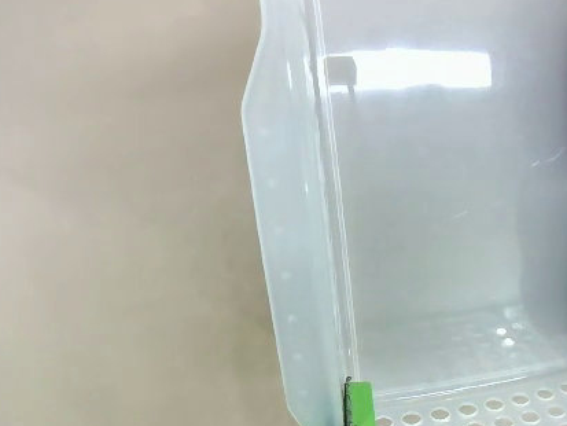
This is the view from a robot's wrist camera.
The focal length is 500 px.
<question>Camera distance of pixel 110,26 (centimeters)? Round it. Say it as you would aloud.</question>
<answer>eighteen centimetres</answer>
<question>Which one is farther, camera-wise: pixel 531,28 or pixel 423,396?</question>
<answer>pixel 423,396</answer>
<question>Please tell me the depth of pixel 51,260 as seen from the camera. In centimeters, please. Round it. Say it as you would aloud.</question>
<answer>twenty-one centimetres</answer>
